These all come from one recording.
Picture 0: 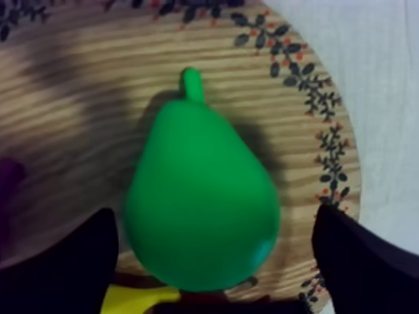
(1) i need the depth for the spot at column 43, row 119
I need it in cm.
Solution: 14.7
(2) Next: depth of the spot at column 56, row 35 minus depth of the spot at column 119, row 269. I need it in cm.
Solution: -4.7
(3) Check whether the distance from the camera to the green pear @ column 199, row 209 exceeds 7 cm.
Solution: yes
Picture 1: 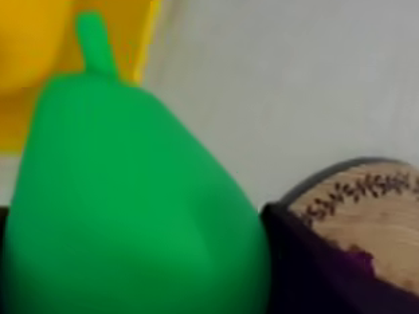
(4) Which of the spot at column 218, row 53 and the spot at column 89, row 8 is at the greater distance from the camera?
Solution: spot at column 218, row 53
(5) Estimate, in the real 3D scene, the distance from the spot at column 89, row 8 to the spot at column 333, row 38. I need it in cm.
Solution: 23.4
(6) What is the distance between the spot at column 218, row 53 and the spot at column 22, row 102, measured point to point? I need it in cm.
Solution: 16.7
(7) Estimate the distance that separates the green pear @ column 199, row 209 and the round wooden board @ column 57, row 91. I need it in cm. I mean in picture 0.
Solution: 9.0
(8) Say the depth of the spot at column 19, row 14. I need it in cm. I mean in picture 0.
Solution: 12.4
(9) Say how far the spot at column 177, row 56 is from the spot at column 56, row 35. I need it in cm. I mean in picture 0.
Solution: 6.2
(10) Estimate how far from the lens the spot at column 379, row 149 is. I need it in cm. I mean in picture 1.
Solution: 49.3
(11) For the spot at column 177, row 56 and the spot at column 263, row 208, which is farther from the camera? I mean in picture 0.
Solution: spot at column 177, row 56
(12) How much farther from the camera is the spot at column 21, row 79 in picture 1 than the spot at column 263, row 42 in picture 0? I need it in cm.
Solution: 20.2
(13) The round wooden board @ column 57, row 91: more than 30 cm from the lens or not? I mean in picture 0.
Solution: no
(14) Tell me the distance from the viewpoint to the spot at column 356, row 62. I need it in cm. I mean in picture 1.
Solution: 48.0
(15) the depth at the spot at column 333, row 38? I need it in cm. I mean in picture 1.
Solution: 47.0
